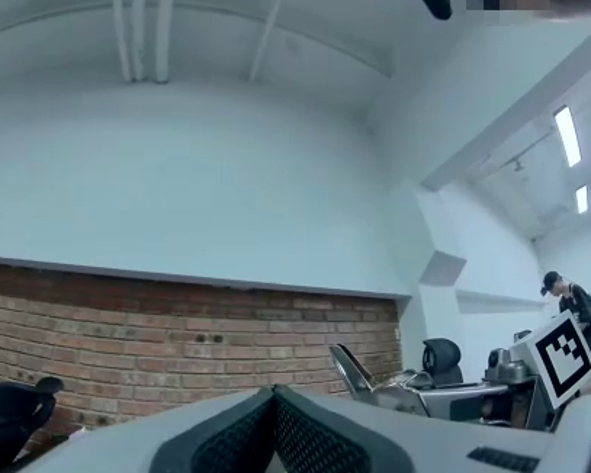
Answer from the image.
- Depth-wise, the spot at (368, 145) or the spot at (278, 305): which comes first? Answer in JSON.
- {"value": "spot at (278, 305)"}
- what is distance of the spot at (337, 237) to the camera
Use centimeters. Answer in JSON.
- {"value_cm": 113.0}
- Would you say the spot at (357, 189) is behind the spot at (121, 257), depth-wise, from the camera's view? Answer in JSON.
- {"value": true}
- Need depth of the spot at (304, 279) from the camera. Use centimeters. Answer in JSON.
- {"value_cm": 92.8}
